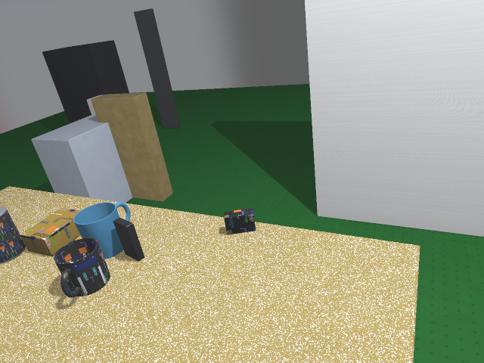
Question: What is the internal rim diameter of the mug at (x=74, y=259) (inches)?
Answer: 2.8

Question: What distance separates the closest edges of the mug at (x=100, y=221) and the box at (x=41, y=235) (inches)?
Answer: 2.9

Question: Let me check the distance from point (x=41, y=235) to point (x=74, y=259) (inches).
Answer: 5.9

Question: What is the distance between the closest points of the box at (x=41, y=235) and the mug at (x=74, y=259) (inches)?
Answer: 4.9

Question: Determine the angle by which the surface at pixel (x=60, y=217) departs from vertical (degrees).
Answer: 90

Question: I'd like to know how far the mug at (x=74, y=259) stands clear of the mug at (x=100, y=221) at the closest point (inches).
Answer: 0.9

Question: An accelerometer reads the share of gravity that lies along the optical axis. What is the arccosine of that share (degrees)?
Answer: 64

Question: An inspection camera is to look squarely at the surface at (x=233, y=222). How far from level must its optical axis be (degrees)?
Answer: 0

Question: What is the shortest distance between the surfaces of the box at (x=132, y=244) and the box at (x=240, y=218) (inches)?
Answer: 6.9

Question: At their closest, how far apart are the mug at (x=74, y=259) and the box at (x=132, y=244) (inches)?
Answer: 1.9

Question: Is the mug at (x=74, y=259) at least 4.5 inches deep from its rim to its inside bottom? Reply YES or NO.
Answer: NO

